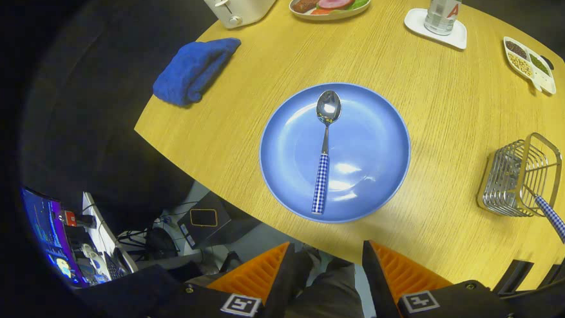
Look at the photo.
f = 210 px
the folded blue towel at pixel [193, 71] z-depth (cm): 37.4
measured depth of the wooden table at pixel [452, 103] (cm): 23.6
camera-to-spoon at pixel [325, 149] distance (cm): 28.3
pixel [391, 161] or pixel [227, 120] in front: pixel [391, 161]
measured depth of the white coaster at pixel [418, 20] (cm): 29.1
